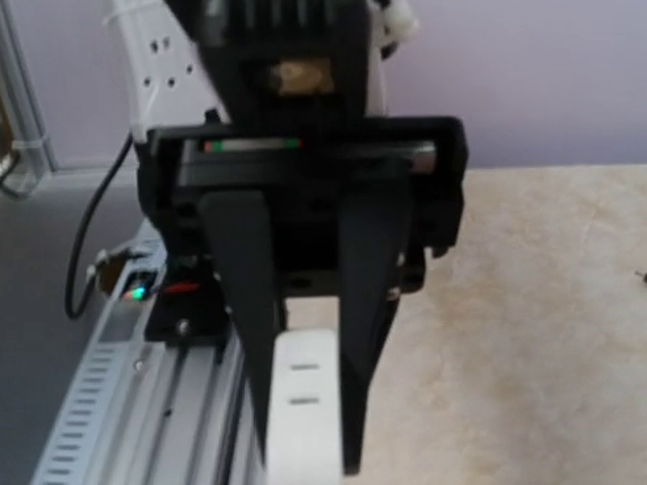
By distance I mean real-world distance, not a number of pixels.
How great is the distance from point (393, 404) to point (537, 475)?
0.113 metres

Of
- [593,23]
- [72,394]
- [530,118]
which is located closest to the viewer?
[72,394]

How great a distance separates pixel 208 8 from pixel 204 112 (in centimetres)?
38.8

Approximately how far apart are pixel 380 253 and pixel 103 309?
0.450 m

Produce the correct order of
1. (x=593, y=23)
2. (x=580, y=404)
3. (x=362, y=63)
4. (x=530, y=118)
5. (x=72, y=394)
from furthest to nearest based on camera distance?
(x=530, y=118) > (x=593, y=23) > (x=72, y=394) > (x=580, y=404) > (x=362, y=63)

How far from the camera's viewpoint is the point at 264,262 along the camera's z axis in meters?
0.183

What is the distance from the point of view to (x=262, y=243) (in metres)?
0.185

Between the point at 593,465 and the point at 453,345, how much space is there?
0.145 meters

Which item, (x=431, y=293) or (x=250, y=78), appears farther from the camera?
(x=431, y=293)

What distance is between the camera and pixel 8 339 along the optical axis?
0.554m

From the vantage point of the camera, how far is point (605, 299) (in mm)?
535

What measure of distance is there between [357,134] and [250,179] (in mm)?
35

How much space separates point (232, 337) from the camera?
537 millimetres

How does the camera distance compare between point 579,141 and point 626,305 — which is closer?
point 626,305

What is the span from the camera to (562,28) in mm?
672

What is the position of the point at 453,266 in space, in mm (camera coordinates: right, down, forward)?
(115, 21, 590)

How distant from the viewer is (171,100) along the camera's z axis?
486mm

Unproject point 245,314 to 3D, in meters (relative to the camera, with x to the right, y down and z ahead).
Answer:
(-0.021, 0.019, 0.180)

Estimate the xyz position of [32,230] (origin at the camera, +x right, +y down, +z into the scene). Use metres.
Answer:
(-0.314, -0.014, 0.694)

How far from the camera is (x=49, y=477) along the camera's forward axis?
43.3 centimetres

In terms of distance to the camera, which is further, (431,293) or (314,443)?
(431,293)

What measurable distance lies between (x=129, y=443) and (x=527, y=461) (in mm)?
274

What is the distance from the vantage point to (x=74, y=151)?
2.563 feet
